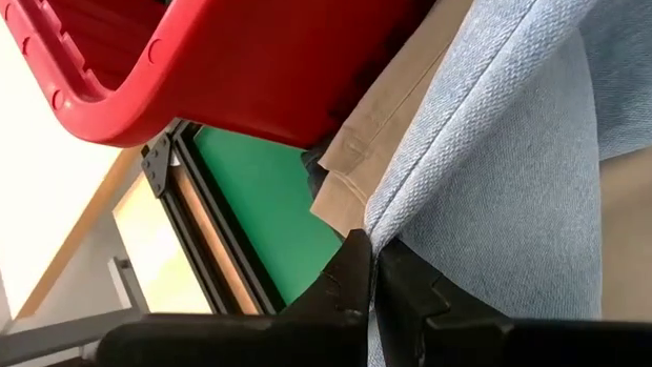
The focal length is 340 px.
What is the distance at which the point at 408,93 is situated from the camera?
0.660 feet

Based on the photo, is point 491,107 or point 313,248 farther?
point 313,248

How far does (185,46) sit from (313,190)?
0.18m

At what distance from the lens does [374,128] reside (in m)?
0.21

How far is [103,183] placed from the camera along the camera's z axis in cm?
48.7

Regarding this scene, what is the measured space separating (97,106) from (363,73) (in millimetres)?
163

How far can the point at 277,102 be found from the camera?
212 mm

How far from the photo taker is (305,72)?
204 millimetres

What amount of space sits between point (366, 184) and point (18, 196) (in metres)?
0.72

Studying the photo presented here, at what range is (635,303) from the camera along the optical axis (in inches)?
8.13

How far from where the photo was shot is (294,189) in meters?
0.34

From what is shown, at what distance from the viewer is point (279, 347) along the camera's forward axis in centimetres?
3.5

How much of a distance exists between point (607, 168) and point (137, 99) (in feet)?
0.87

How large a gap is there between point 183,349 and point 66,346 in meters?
1.98

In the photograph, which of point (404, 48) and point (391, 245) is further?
point (404, 48)

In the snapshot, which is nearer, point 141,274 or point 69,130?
point 69,130

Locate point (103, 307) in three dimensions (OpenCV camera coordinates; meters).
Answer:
(-1.228, 0.685, 1.860)

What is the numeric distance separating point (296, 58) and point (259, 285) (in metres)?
0.23

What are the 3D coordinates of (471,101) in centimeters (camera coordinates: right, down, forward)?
(3.9, -2.2, 9.0)

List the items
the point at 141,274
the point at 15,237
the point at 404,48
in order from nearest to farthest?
the point at 404,48 < the point at 141,274 < the point at 15,237

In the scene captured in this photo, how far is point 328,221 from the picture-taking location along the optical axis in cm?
23.6

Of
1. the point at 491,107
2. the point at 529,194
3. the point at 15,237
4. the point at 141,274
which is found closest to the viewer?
the point at 491,107

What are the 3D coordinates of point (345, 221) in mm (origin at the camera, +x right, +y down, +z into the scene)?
(13, 26, 232)
